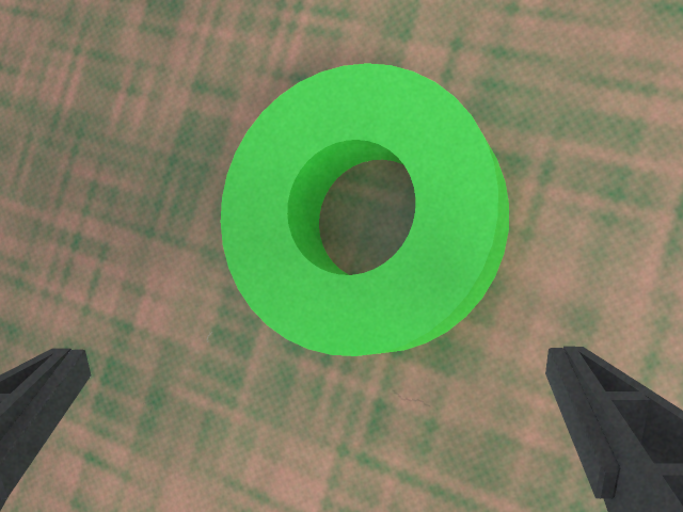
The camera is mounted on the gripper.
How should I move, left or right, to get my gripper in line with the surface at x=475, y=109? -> right
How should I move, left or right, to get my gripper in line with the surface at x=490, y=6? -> right
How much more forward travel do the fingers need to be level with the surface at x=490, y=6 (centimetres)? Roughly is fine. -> 9 cm
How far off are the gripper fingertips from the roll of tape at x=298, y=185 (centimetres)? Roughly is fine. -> 7 cm
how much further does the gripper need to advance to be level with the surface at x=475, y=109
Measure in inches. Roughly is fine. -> 3 in
